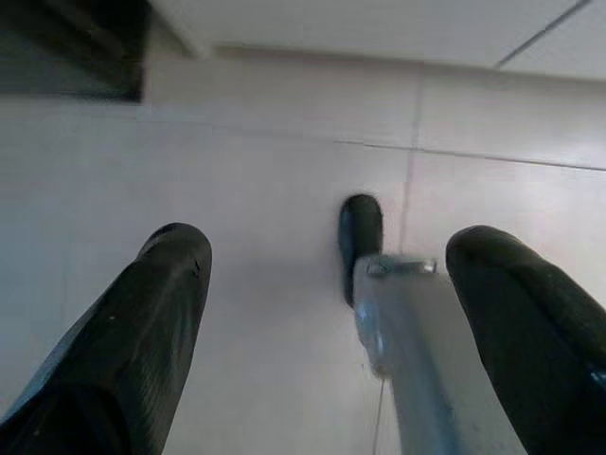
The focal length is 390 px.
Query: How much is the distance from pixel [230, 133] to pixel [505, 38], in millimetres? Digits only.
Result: 382
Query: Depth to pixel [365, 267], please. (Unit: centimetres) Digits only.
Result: 42.7
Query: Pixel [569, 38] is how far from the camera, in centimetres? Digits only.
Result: 41.5
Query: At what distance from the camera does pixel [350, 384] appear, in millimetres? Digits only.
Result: 627
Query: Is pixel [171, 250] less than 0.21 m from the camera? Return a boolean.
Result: True
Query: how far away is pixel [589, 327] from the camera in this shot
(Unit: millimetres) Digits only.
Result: 60
